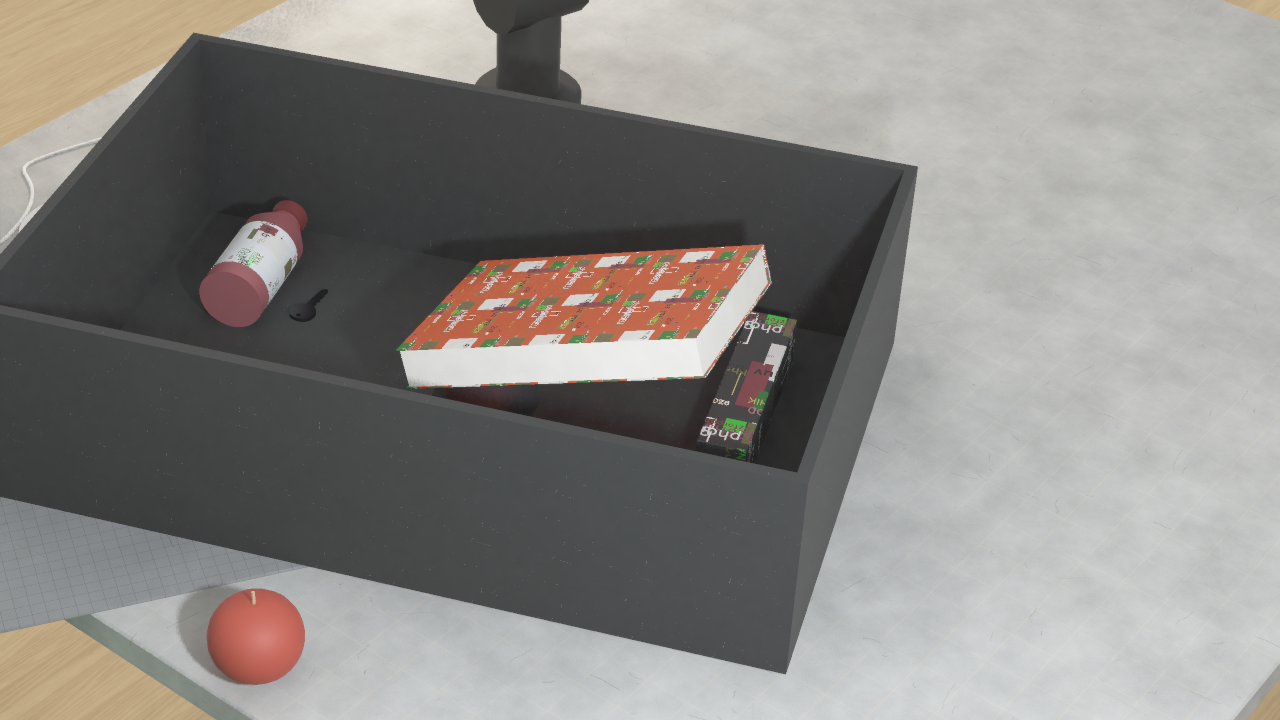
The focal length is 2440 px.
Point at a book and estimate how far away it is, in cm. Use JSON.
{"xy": [588, 318], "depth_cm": 174.0}
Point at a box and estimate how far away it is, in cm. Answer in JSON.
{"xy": [749, 389], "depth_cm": 184.6}
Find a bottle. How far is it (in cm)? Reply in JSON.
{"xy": [254, 265], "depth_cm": 193.6}
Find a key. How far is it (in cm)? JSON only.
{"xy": [307, 308], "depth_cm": 197.1}
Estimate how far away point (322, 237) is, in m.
2.058
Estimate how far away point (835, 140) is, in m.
2.232
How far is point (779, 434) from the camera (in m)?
1.876
